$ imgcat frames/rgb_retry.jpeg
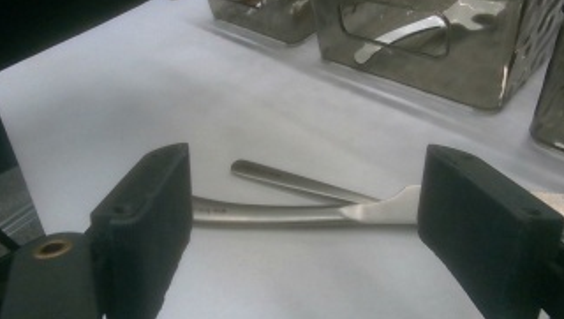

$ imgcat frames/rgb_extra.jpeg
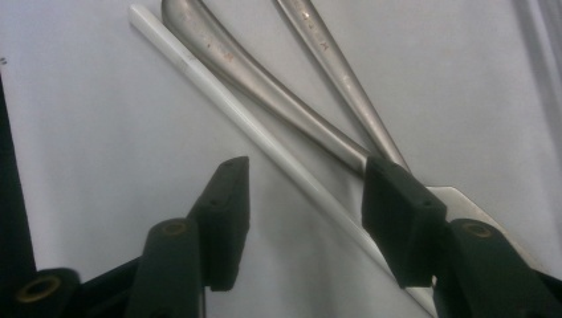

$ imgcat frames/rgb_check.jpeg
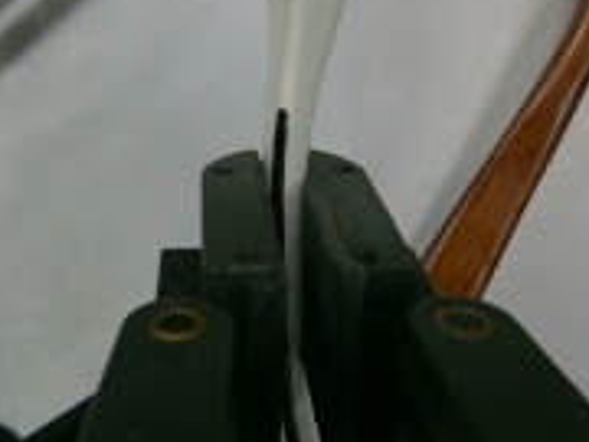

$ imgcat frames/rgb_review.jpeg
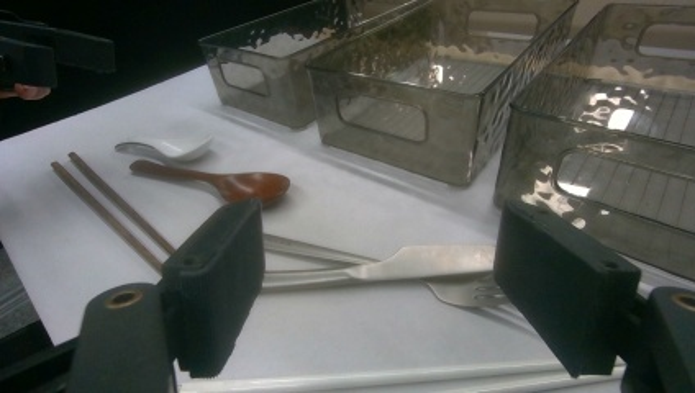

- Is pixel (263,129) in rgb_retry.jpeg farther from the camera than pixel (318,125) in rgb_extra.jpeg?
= yes
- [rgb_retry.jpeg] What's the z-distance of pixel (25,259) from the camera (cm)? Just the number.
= 6.2
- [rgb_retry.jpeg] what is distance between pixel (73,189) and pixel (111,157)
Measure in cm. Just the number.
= 3.6
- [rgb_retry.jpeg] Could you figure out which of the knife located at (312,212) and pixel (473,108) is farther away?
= pixel (473,108)
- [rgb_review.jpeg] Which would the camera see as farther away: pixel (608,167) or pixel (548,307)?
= pixel (608,167)
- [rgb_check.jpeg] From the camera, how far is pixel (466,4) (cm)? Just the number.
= 16.4
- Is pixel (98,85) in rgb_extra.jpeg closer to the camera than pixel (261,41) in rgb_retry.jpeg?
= yes
